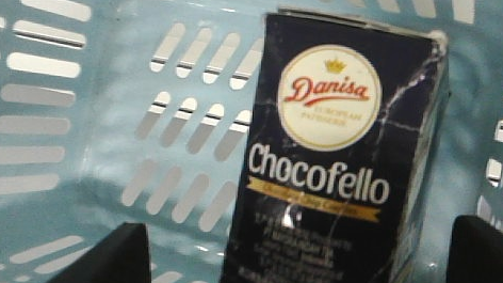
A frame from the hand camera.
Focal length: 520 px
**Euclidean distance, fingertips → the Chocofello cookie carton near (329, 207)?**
0.7 in.

